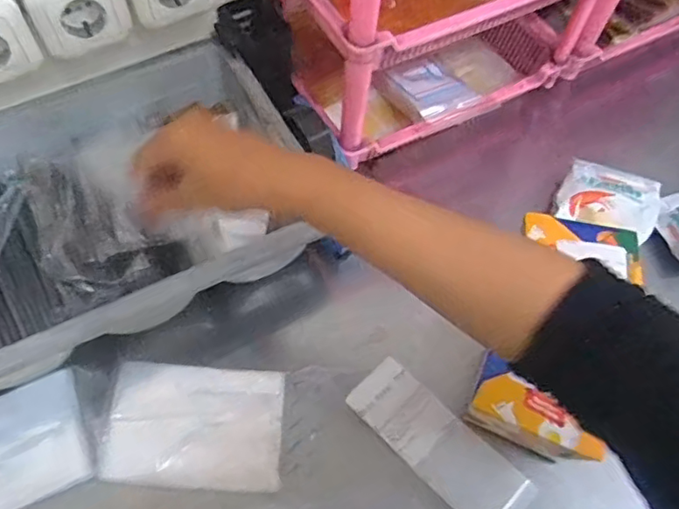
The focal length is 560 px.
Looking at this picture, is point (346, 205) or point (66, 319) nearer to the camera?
point (346, 205)

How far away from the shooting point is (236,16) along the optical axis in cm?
58.5

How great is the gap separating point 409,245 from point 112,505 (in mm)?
334

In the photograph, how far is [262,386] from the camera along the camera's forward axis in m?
0.509

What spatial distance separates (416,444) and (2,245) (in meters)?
0.426

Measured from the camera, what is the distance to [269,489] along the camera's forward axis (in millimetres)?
471

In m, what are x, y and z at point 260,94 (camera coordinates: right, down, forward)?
(-0.082, -0.165, 0.574)

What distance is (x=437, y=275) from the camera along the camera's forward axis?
0.353m

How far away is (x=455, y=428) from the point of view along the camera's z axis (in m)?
0.514

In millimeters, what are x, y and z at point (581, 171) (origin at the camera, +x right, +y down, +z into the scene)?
(257, -88, 625)

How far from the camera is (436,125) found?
62.6cm

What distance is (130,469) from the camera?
1.534ft

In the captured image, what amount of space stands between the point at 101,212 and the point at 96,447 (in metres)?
0.208

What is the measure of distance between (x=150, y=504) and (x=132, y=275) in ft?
0.641

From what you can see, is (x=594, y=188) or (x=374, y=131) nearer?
(x=594, y=188)

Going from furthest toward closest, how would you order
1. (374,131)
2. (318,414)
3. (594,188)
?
(374,131) → (594,188) → (318,414)

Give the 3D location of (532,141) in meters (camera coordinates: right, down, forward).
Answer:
(0.248, -0.147, 0.753)

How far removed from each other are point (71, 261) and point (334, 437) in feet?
0.916

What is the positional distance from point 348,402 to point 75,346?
0.831 ft

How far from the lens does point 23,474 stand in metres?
0.465

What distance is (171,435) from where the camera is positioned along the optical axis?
482mm

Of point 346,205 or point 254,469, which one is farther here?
point 254,469

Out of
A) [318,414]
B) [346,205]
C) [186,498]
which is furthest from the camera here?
[318,414]
